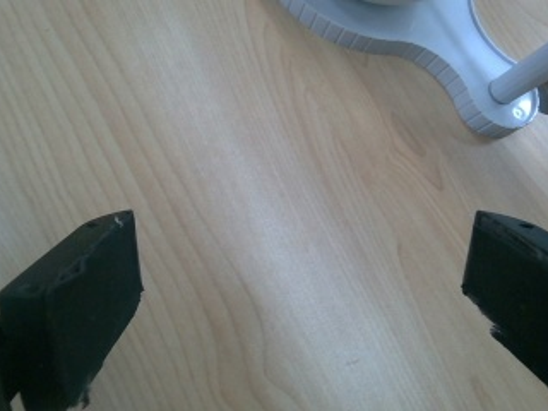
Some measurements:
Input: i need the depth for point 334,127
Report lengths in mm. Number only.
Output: 246
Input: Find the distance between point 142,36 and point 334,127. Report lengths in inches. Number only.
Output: 5.3
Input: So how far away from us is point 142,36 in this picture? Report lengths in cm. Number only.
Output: 23.3
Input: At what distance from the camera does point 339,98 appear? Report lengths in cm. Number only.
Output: 25.2
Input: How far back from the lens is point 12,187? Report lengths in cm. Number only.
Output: 19.7
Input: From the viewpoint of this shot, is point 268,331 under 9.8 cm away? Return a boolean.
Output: False
